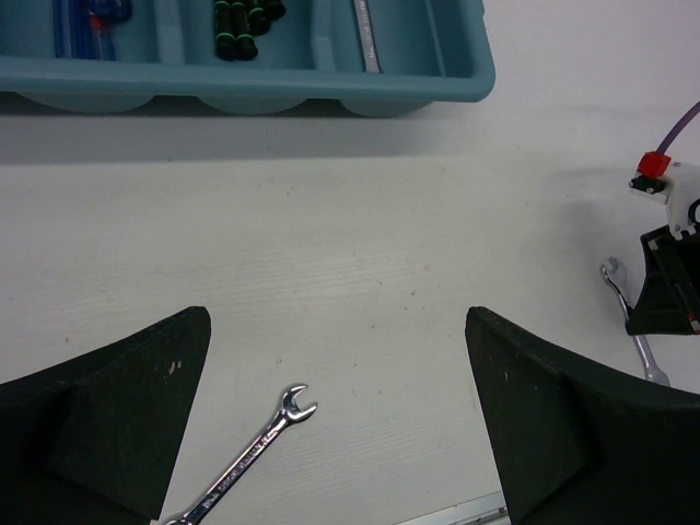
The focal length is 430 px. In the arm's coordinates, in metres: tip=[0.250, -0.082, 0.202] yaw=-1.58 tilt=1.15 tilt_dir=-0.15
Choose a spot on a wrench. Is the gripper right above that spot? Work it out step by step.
Wrench: pixel (254, 452)
Going straight down, the gripper lands at: (268, 349)
Offset right in the image ~ -0.007 m
Offset up in the image ~ -0.078 m
Image right, in the arm's axes = (cos(yaw), sin(yaw)) = (cos(-1.58), sin(-1.58)) = (-0.009, -1.000)
Image up, in the arm's axes = (-sin(yaw), cos(yaw)) = (1.000, -0.009)
Move = offset right * image right + offset up * image up = -0.007 * (-0.009, -1.000) + (-0.078) * (1.000, -0.009) = (-0.078, 0.008) m
New position = tip + move = (0.250, -0.082) + (-0.078, 0.008) = (0.172, -0.074) m
Length of the move = sqrt((-0.078)**2 + 0.008**2) = 0.078 m
Lined up (within 0.02 m)? 0.078 >= 0.02, so no
